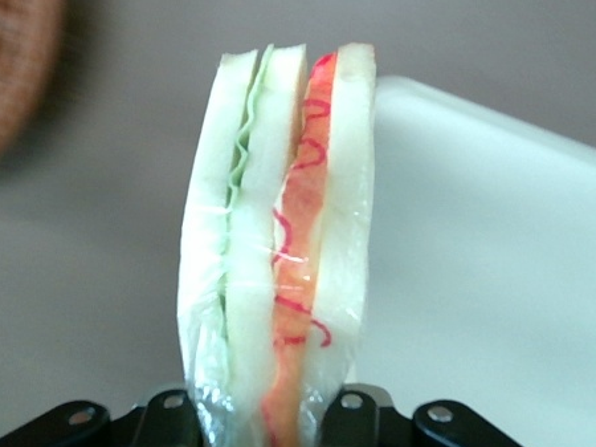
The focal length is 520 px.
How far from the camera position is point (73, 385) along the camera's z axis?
1.387 ft

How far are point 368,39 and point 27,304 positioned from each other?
32.0 centimetres

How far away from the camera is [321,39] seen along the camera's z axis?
12.23 inches

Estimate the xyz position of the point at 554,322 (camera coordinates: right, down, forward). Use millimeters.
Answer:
(177, 68, 351)

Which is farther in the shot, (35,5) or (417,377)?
(417,377)

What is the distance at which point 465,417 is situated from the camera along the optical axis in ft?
0.359

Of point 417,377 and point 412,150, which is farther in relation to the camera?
point 417,377

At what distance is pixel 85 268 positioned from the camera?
15.15 inches

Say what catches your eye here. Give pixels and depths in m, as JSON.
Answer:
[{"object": "sandwich", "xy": [277, 269], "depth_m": 0.127}]

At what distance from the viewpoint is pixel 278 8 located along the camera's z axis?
30.7 cm

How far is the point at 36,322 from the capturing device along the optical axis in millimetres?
407

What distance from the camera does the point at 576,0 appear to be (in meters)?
0.286

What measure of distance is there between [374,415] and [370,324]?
0.259m

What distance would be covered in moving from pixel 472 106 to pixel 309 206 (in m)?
0.217

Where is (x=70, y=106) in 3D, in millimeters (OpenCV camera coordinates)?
(-151, -78, 342)

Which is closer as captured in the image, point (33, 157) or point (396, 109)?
point (396, 109)

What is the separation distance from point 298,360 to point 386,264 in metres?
0.242

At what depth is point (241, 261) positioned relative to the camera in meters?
0.130
